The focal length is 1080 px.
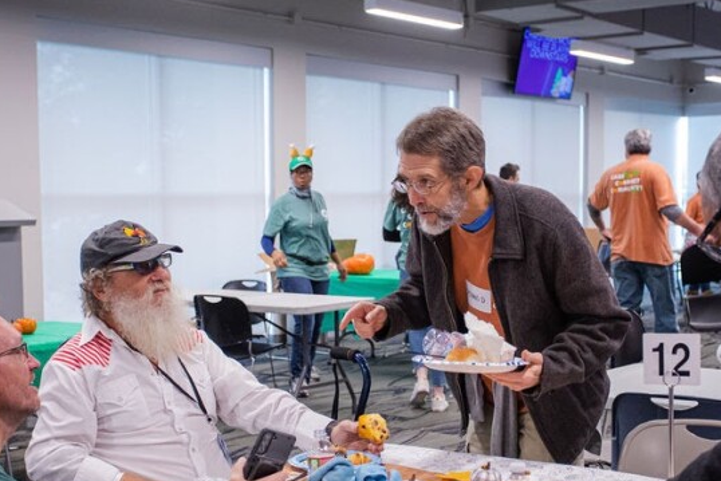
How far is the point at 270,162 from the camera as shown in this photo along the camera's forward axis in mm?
10824

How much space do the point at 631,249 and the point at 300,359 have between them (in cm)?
264

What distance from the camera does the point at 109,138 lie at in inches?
369

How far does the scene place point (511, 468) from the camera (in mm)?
2479

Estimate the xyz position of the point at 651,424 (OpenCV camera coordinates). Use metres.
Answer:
(0.78, 0.49, 2.88)

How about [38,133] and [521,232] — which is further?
[38,133]

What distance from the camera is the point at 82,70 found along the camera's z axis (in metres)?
9.13

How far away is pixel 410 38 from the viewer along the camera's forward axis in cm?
1235

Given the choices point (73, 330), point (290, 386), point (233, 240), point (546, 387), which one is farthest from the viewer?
point (233, 240)

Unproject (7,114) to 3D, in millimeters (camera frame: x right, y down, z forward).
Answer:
(-2740, -975, 8433)

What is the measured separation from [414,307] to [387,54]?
929cm

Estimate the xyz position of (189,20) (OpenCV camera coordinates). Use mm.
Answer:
(-1540, -1978, 9817)

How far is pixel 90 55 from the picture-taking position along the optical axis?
9.17 m

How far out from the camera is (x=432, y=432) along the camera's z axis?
6670mm

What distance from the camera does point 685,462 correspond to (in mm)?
2851

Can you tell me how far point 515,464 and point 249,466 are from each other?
681 mm

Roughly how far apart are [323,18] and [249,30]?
1.09 meters

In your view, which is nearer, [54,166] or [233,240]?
[54,166]

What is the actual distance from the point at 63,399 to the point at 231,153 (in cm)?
792

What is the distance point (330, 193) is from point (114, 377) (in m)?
8.86

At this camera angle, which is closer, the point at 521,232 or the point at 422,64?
the point at 521,232

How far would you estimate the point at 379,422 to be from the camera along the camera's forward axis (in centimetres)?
261

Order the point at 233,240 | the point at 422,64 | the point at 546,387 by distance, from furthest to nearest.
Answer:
1. the point at 422,64
2. the point at 233,240
3. the point at 546,387
